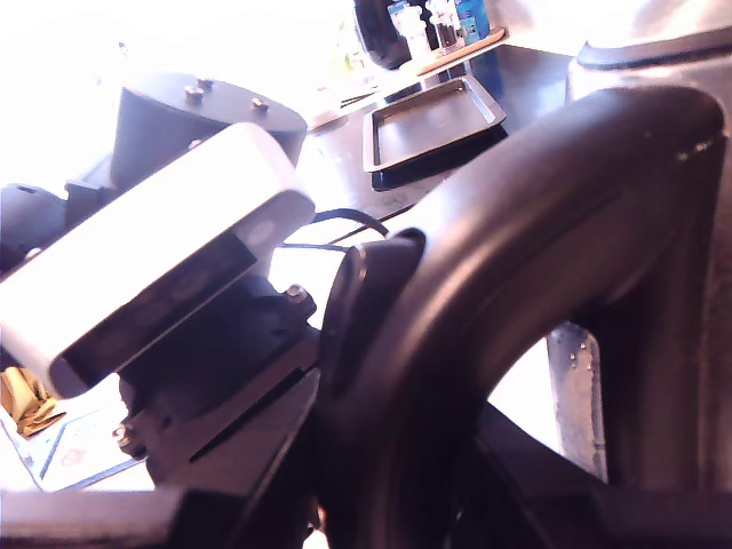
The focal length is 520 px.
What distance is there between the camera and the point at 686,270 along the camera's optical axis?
8.9 centimetres

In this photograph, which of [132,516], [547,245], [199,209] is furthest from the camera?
[199,209]

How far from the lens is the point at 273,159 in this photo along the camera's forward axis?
0.128 metres

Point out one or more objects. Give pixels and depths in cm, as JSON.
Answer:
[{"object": "dark tray", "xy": [435, 120], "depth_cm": 88.3}]

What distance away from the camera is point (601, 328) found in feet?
0.327

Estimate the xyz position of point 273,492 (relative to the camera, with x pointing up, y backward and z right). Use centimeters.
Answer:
(-3.7, -8.9, -1.7)

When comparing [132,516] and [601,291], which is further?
[601,291]

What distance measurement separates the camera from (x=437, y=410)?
0.273 ft

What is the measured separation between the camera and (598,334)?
101 mm

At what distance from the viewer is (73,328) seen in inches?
4.50

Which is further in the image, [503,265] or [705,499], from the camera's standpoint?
[503,265]

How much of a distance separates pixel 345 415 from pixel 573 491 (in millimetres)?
36

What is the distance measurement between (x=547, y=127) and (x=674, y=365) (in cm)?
5.1

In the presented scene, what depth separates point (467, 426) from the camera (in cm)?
8.7

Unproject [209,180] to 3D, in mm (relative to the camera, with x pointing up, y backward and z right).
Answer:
(22, -122, -38)

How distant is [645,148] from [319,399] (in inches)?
2.67

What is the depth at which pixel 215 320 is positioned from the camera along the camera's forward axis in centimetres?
17.7
